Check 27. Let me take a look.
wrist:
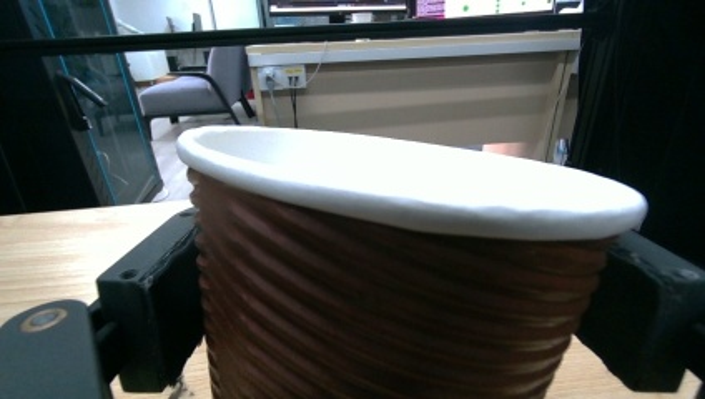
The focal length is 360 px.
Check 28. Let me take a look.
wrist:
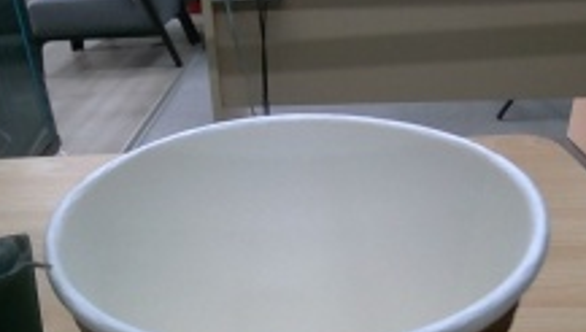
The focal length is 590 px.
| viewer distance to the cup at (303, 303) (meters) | 0.15 |
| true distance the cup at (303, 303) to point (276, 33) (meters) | 1.34 |
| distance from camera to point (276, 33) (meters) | 1.44 |
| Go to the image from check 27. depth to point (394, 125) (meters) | 1.44 |
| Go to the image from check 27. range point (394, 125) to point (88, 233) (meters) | 1.25 |
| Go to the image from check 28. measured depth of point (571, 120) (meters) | 2.08 |
